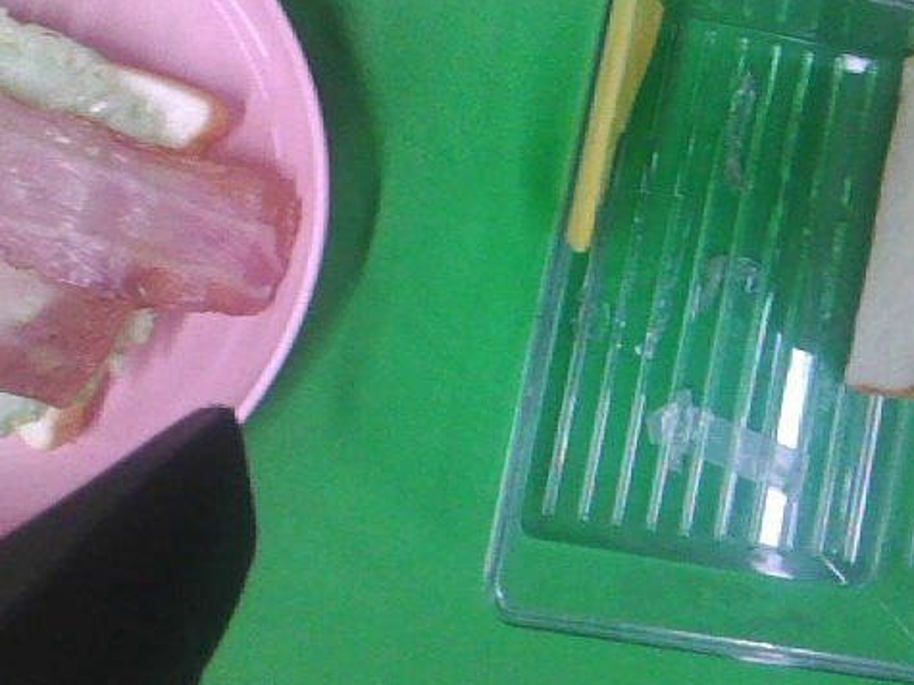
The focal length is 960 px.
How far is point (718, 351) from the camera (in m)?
0.311
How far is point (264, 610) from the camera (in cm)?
29.6
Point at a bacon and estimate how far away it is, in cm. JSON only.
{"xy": [97, 210], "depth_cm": 26.6}
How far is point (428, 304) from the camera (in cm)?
30.3
